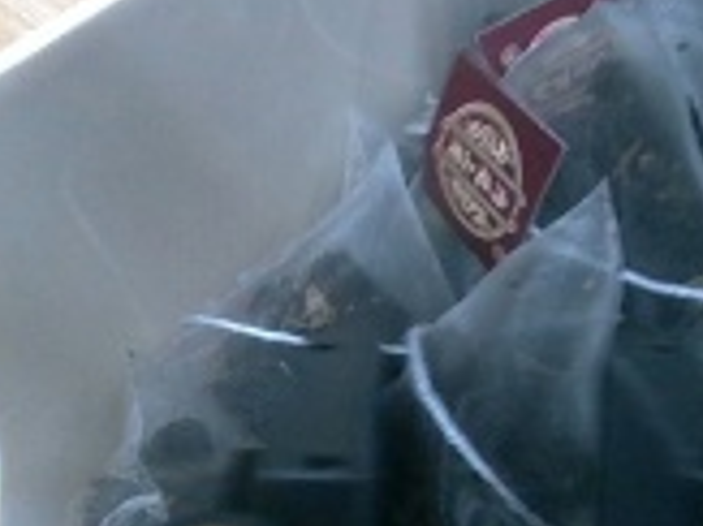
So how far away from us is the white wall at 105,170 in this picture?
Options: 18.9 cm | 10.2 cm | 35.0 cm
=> 10.2 cm
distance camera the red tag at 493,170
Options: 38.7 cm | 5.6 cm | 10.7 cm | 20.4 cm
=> 10.7 cm
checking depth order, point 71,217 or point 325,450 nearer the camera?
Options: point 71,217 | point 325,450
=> point 325,450
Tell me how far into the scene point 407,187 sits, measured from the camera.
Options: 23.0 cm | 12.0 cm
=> 12.0 cm
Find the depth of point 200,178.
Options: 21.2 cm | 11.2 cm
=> 11.2 cm
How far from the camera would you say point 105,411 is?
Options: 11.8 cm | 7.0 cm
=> 11.8 cm
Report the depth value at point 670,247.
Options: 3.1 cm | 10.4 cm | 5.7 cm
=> 10.4 cm
